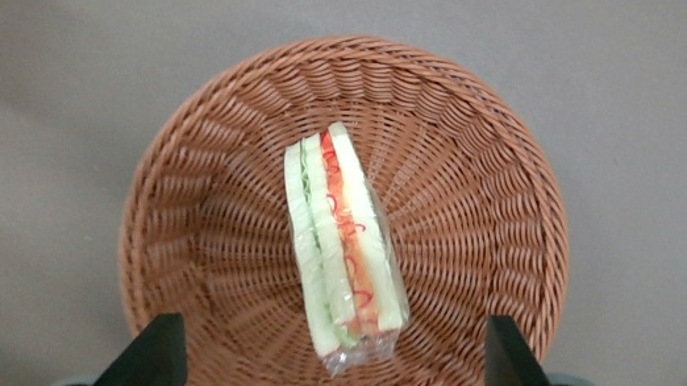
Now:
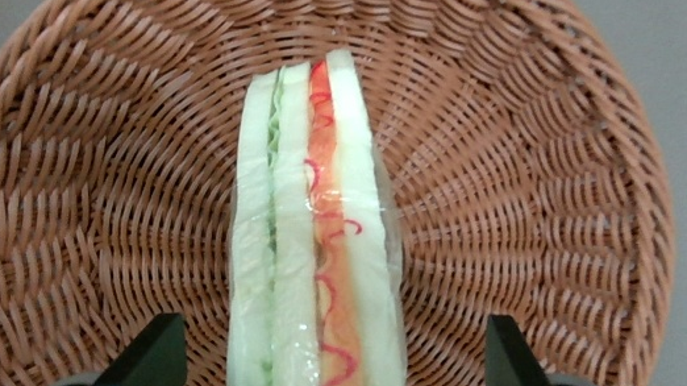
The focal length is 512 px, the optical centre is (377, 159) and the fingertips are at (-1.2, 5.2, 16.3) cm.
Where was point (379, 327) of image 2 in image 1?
[381, 275]
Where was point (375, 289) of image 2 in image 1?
[377, 257]
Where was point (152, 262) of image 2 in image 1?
[240, 276]
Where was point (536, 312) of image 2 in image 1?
[496, 267]
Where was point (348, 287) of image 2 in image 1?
[362, 259]
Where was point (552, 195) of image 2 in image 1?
[490, 188]
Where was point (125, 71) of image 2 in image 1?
[207, 159]
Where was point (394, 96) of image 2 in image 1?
[375, 143]
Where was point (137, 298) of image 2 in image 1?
[235, 301]
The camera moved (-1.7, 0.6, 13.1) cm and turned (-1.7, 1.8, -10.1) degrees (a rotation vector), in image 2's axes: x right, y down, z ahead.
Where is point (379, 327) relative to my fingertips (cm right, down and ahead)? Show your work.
Same point in image 1: (381, 275)
Lens distortion: small
Without the rotation = (381, 275) rotated by (1.7, -1.8, 10.1) degrees = (346, 257)
Parallax in y = 257 - 327 = -70 px
Pixels from centre = 257 - 159 = 98 px
Depth = (focal length × move down - pixels from centre × move ahead) / parallax = (512 × 0.6 - 98 × 13.1) / (-70) = (307.2 - 1283.8) / (-70) = -976.6 / (-70) = 14.0 cm
Right of the camera = (x - centre x) × depth / focal length = (379 - 377) × 14.0 / 512 = 0.1 cm
Down from the camera = (y - centre y) × depth / focal length = (327 - 159) × 14.0 / 512 = 4.6 cm
From the fingertips = (right, down, depth) - fingertips = (0.1, 4.6, 14.0) - (-1.2, 5.2, 16.3) = (1.3, -0.6, -2.3) cm
If I closed now, would that point be between the fingertips? maybe
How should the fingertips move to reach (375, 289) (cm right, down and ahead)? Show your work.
Same point in image 1: (377, 257)
Lens distortion: small
Without the rotation = (377, 257) rotated by (1.7, -1.8, 10.1) degrees = (345, 239)
Parallax in y = 239 - 289 = -50 px
Pixels from centre = 239 - 159 = 80 px
Depth = (focal length × move down - pixels from centre × move ahead) / parallax = (512 × 0.6 - 80 × 13.1) / (-50) = (307.2 - 1048) / (-50) = -740.8 / (-50) = 14.8 cm
Right of the camera = (x - centre x) × depth / focal length = (375 - 377) × 14.8 / 512 = -0.1 cm
Down from the camera = (y - centre y) × depth / focal length = (289 - 159) × 14.8 / 512 = 3.8 cm
From the fingertips = (right, down, depth) - fingertips = (-0.1, 3.8, 14.8) - (-1.2, 5.2, 16.3) = (1.1, -1.4, -1.5) cm
If I closed now, would that point be between the fingertips? maybe
